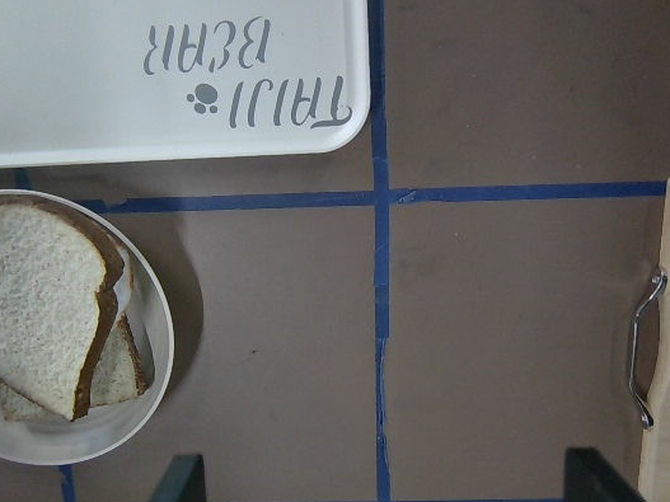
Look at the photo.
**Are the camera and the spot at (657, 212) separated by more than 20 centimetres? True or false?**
true

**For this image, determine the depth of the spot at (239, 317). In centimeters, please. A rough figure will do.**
Maybe 42 centimetres.

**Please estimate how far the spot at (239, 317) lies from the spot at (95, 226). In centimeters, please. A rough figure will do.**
That's roughly 11 centimetres.

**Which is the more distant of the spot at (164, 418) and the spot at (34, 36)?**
The spot at (164, 418), I'd say.

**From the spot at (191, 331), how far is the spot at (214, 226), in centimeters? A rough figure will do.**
Approximately 8 centimetres.

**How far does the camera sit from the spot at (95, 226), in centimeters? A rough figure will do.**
I'd say 38 centimetres.

